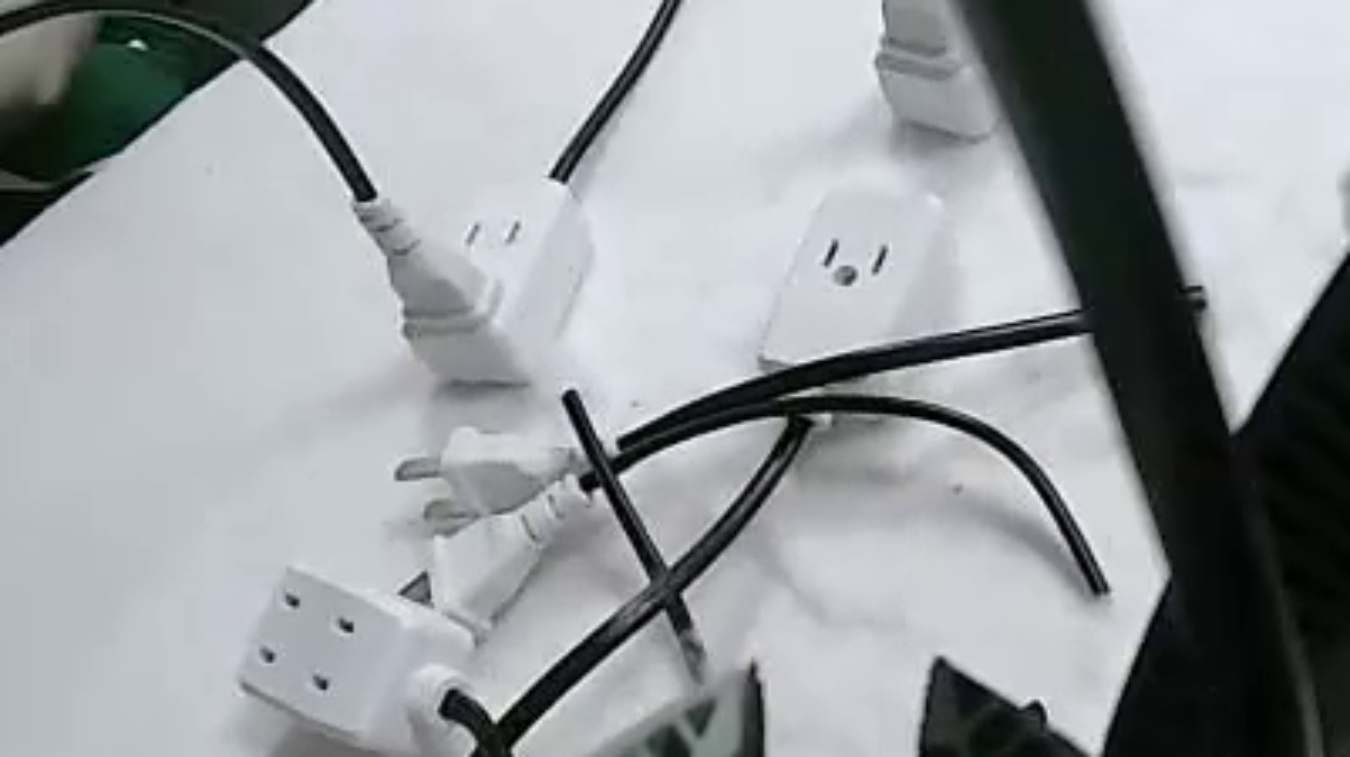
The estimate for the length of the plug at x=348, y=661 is 37 mm.
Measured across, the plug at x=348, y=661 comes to 26 mm.
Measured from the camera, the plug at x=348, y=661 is 274 mm away.
